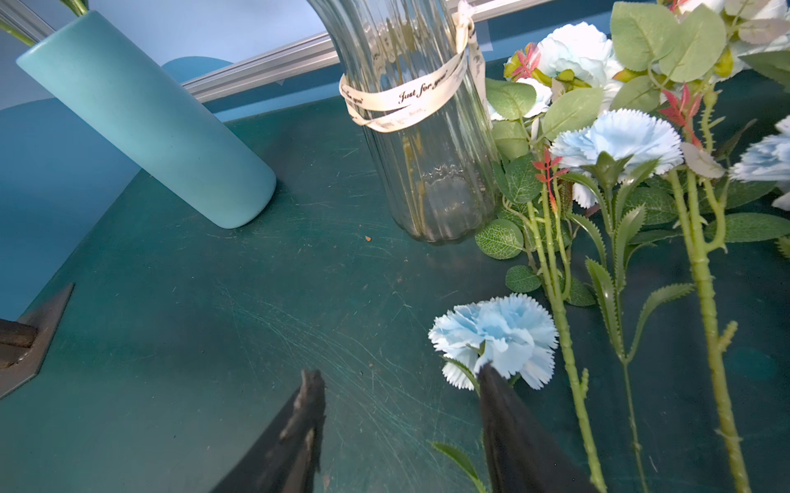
Suppose scene points in front of the lens get negative z values. Which object's z is the minimum of the two, the light blue cylinder vase or the blue flower @ [508, 324]?

the light blue cylinder vase

For a time-of-flight sensor at the lens, would the blue flower @ [508, 324] or the light blue cylinder vase return its echo earlier? Answer the light blue cylinder vase or the blue flower @ [508, 324].

the blue flower

To wedge a folded napkin into the gap between the blue flower @ [508, 324] and the light blue cylinder vase, which side of the light blue cylinder vase should it go against, from the camera's view: left or right?

right

To push the light blue cylinder vase toward the gripper, which side of it should your hand go on, right or left, as seen from the camera?

left

If the gripper moved right, as seen from its wrist camera, would that carry it toward the blue flower @ [508, 324]?

yes

